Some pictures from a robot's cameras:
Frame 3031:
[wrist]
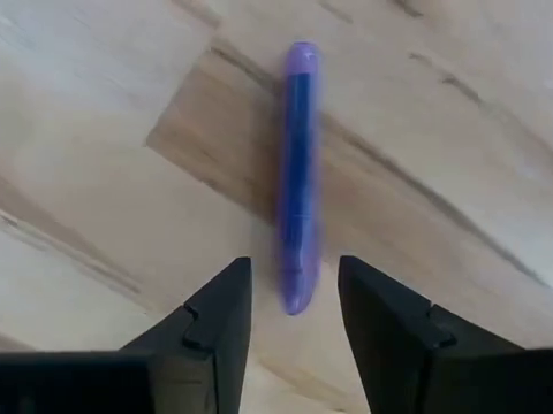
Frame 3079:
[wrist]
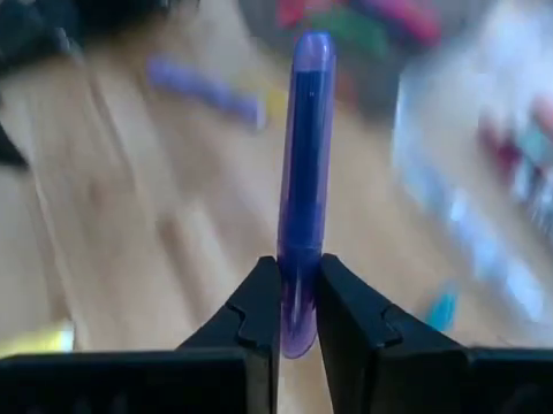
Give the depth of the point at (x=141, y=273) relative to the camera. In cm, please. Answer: around 28.9 cm
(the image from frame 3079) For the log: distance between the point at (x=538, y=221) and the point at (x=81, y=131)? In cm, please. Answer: around 37.9 cm
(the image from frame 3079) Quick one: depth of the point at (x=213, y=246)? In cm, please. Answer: around 29.0 cm
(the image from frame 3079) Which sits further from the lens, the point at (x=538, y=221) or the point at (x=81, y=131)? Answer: the point at (x=81, y=131)
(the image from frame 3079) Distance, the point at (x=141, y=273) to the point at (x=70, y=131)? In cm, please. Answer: around 15.5 cm
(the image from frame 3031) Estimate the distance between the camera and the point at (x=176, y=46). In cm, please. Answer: around 10.7 cm
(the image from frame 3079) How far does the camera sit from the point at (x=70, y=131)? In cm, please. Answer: around 33.6 cm
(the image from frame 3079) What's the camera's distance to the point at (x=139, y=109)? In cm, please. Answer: around 33.7 cm
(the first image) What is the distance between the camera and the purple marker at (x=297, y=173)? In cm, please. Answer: around 12.0 cm
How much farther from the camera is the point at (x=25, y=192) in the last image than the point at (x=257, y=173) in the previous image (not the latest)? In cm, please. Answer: 19.8 cm
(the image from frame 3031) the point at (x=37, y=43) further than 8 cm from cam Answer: yep
